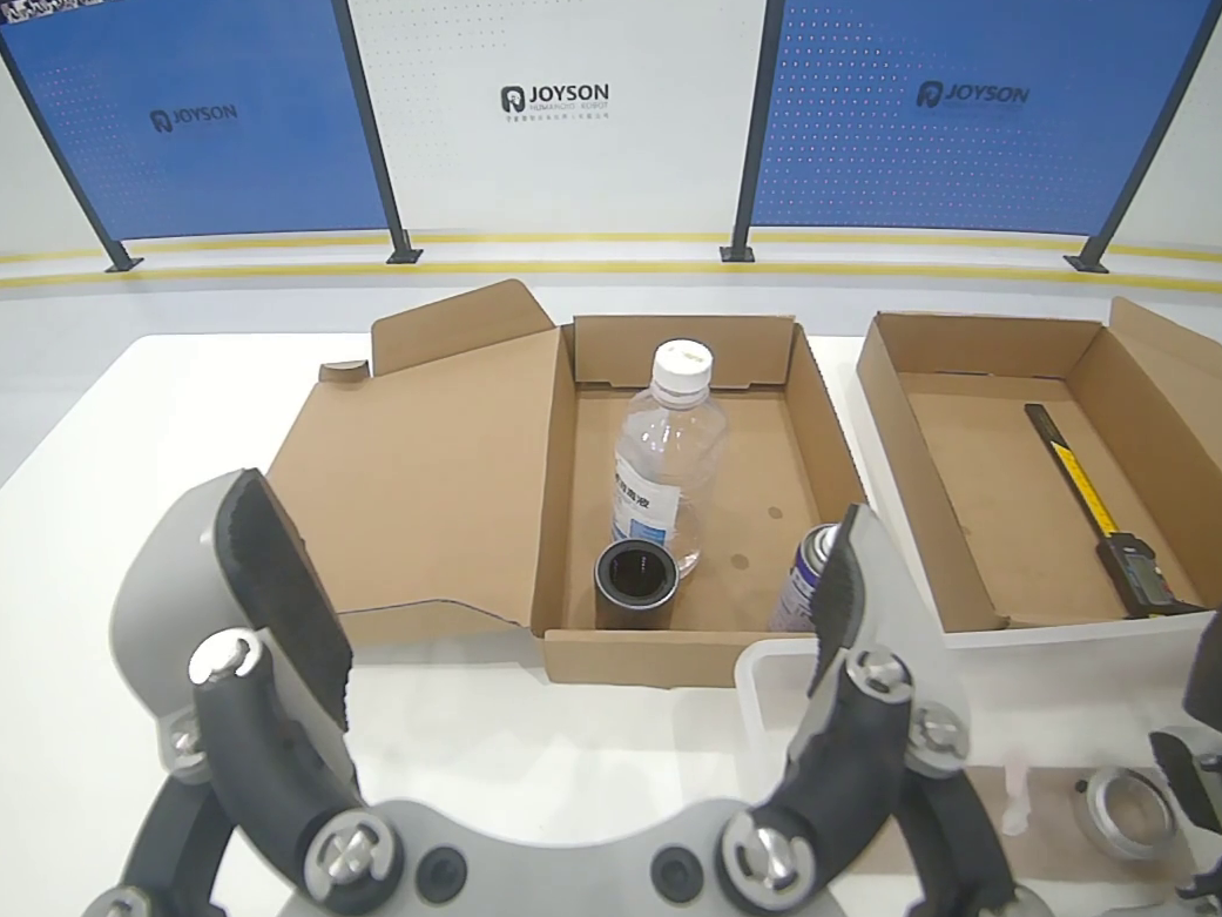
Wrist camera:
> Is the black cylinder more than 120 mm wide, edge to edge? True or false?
False.
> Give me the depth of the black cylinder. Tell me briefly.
About 351 mm.
